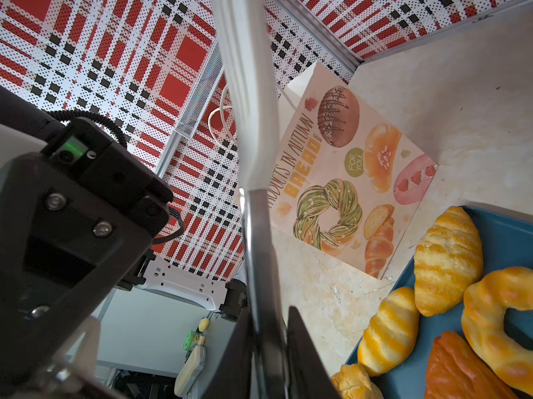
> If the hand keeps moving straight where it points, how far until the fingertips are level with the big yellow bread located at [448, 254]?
14.6 centimetres from the fingertips.
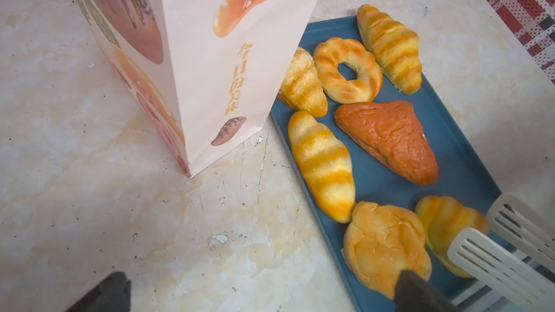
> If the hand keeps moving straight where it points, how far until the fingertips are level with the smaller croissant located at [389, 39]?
35.4 centimetres from the fingertips.
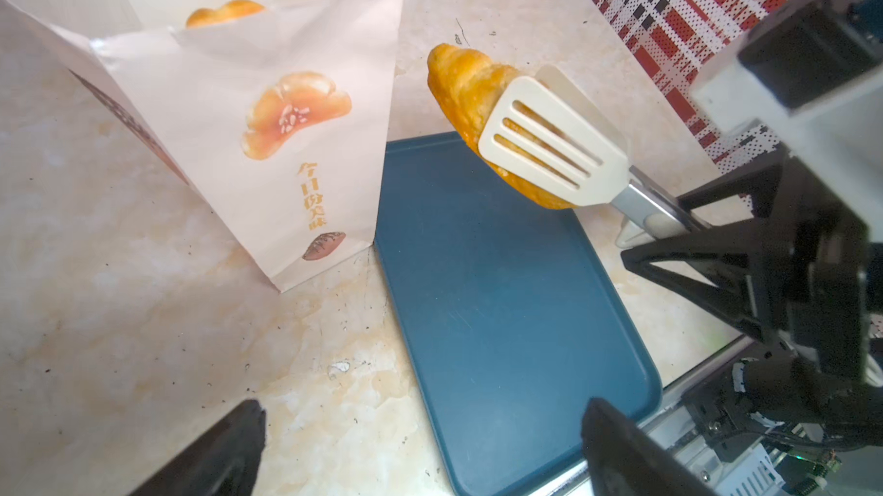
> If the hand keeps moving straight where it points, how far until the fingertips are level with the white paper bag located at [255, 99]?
8.7 centimetres from the fingertips.
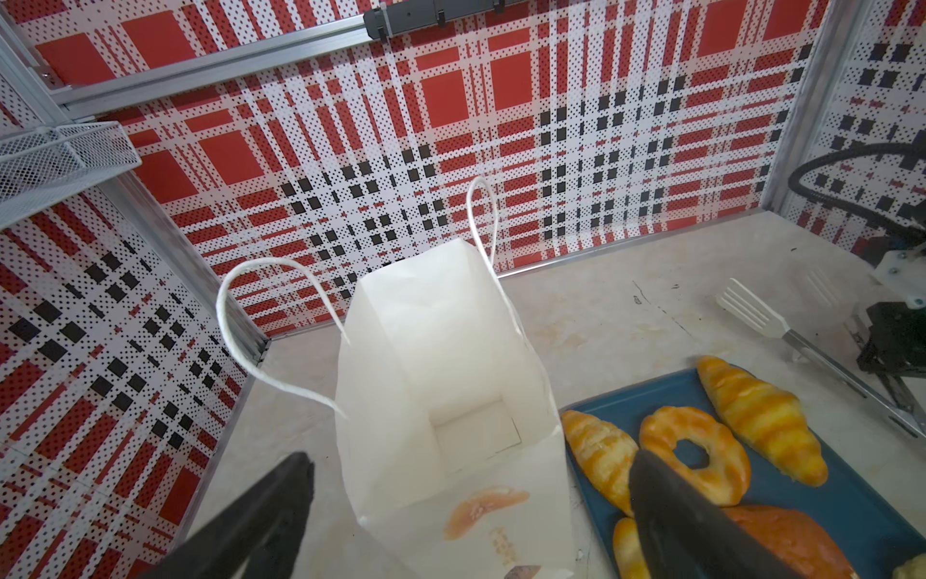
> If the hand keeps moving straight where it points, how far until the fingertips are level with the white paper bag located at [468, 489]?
5.0 centimetres from the fingertips.
